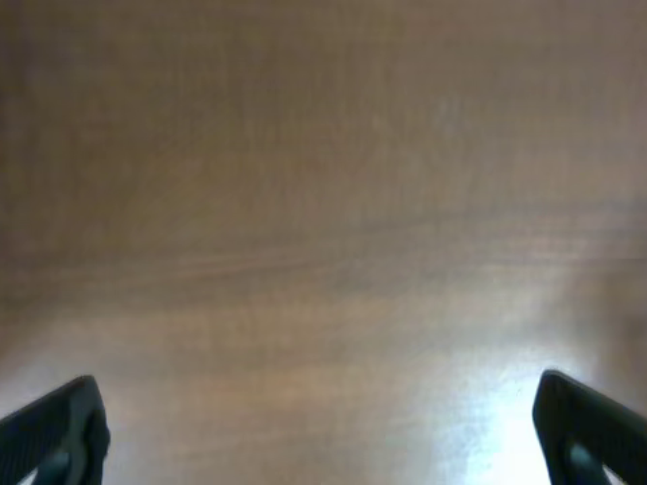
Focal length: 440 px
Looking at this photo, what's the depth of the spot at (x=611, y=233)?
13.0 in
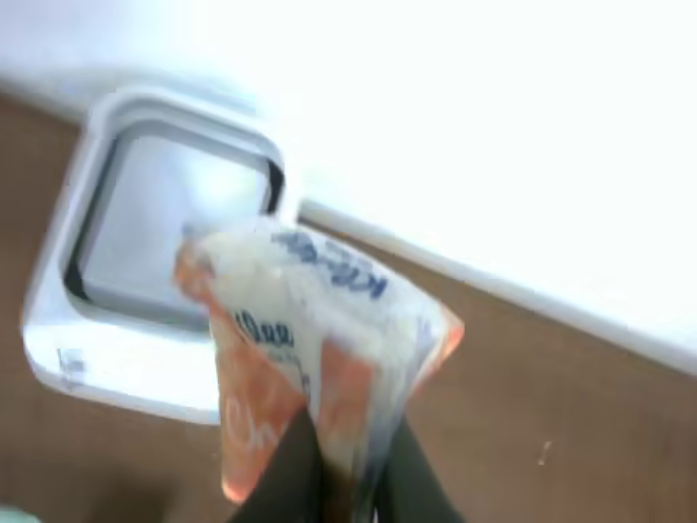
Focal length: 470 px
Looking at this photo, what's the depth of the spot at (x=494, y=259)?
13.3 in
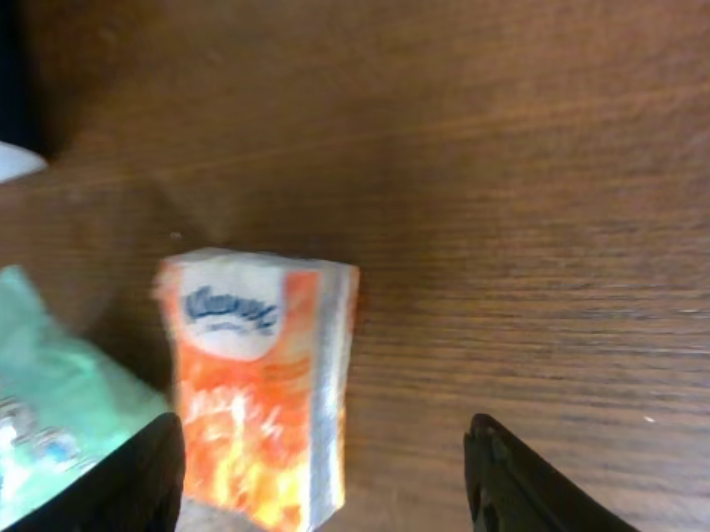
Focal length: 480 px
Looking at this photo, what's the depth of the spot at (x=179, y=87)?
6.1 in
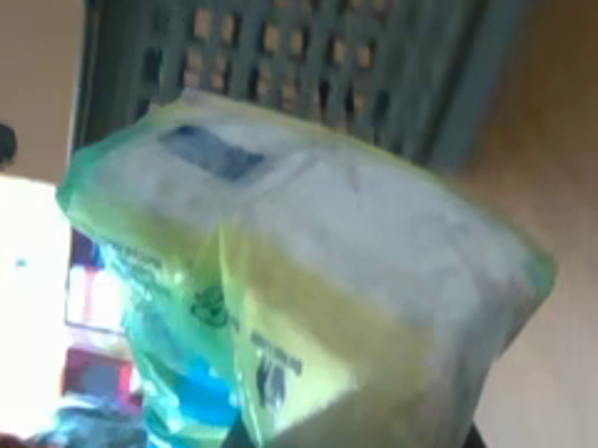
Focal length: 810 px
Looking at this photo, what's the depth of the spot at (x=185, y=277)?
3.6 in
